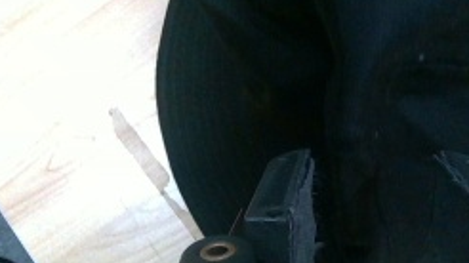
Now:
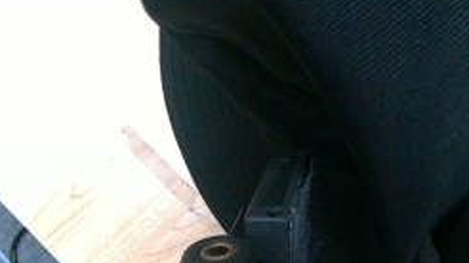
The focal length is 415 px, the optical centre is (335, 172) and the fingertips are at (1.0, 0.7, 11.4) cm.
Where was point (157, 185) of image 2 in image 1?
[133, 167]
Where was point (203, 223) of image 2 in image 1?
[171, 208]
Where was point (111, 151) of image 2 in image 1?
[94, 131]
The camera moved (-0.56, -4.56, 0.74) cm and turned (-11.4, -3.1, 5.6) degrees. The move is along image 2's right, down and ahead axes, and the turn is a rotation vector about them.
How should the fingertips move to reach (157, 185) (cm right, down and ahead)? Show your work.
Match in image 1: (133, 167)
Lens distortion: small
With the camera's turn undone = (133, 167) rotated by (11.4, 3.1, -5.6) degrees = (153, 103)
Shift in y = 103 − 185 = -82 px
Pixels from centre = 103 − 172 = -69 px
Depth = (focal length × move down − pixels from centre × move ahead) / shift = (415 × (-4.56) − (-69) × 0.74) / (-82) = (-1892.4 − (-51.06)) / (-82) = -1841.34 / (-82) = 22.5 cm
Right of the camera = (x − centre x) × depth / focal length = (157 − 335) × 22.5 / 415 = -9.7 cm
Down from the camera = (y − centre y) × depth / focal length = (185 − 172) × 22.5 / 415 = 0.7 cm
Offset = (right, down, depth) − fingertips = (-9.7, 0.7, 22.5) − (1.0, 0.7, 11.4) = (-10.7, 0.0, 11.1) cm
Between the fingers? no
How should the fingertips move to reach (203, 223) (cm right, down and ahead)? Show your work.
Match in image 1: (171, 208)
Lens distortion: small
With the camera's turn undone = (171, 208) rotated by (11.4, 3.1, -5.6) degrees = (197, 140)
Shift in y = 140 − 223 = -83 px
Pixels from centre = 140 − 172 = -32 px
Depth = (focal length × move down − pixels from centre × move ahead) / shift = (415 × (-4.56) − (-32) × 0.74) / (-83) = (-1892.4 − (-23.68)) / (-83) = -1868.72 / (-83) = 22.5 cm
Right of the camera = (x − centre x) × depth / focal length = (203 − 335) × 22.5 / 415 = -7.2 cm
Down from the camera = (y − centre y) × depth / focal length = (223 − 172) × 22.5 / 415 = 2.8 cm
Offset = (right, down, depth) − fingertips = (-7.2, 2.8, 22.5) − (1.0, 0.7, 11.4) = (-8.2, 2.1, 11.1) cm
Between the fingers? no
